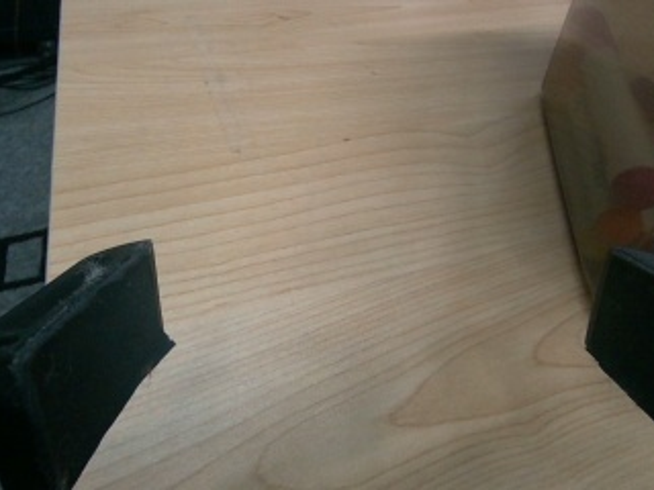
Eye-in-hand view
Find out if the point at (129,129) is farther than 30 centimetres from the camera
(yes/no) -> no
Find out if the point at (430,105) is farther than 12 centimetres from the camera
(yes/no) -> yes
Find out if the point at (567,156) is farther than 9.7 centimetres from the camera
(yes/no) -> yes
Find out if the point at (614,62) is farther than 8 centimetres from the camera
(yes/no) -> yes
